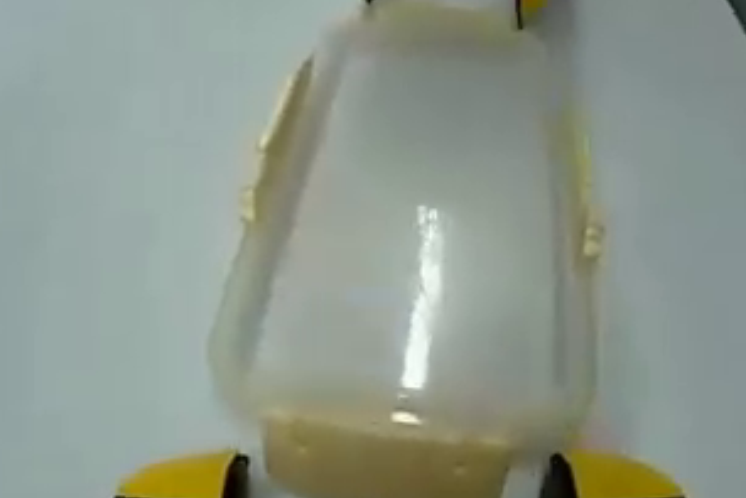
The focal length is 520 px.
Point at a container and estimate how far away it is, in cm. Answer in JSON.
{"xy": [403, 337], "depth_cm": 15.1}
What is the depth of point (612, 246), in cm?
16.9
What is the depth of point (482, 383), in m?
0.142
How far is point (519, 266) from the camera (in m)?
0.165
